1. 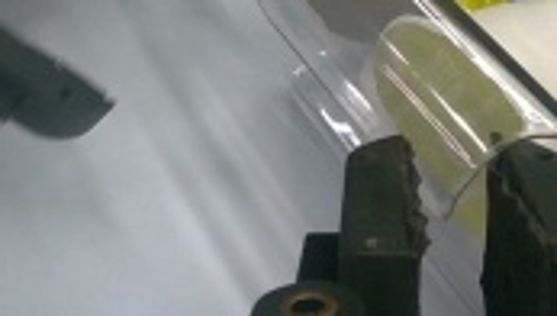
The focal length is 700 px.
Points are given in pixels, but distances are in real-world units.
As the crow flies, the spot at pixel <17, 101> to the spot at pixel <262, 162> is 7.1 centimetres.
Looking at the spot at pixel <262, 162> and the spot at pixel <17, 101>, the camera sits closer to the spot at pixel <17, 101>.
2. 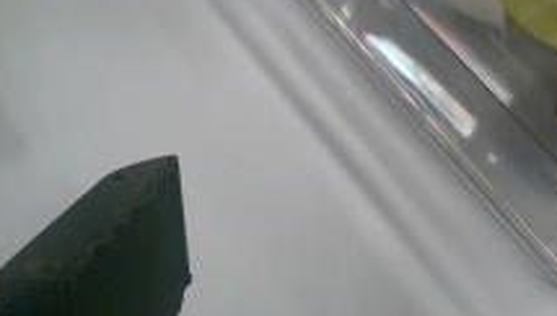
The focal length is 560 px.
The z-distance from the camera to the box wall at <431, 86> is 19.2 centimetres.
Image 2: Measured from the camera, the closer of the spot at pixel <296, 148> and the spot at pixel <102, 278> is the spot at pixel <102, 278>.
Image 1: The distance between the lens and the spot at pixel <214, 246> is 20.5 centimetres.
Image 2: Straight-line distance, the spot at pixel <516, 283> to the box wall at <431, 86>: 7.2 centimetres.
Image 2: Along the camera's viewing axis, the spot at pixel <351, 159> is 18.2 centimetres out.
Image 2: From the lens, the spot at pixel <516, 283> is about 16.3 centimetres away.
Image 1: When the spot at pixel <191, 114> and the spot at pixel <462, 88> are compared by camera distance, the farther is the spot at pixel <191, 114>.
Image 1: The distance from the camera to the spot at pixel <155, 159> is 22.3 centimetres.
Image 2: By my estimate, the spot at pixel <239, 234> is 17.3 centimetres from the camera.
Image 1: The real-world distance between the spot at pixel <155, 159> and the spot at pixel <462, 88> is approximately 13.2 centimetres.
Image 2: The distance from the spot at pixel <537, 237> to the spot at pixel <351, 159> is 6.4 centimetres.
